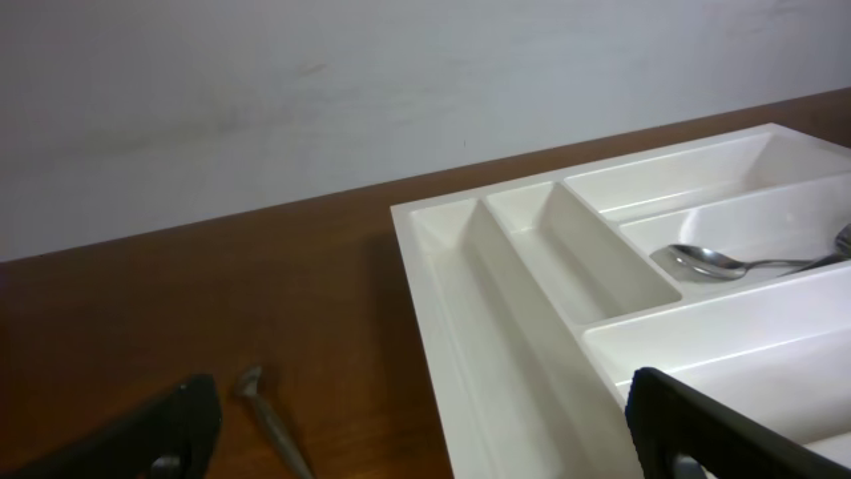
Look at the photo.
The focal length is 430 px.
What direction, left or right, puts the gripper in line with the utensil at 246,385?
=> Left
Given the gripper's current pointing direction, how far ahead of the fingertips is the utensil at 246,385? Roughly is fine.
=> ~17 cm
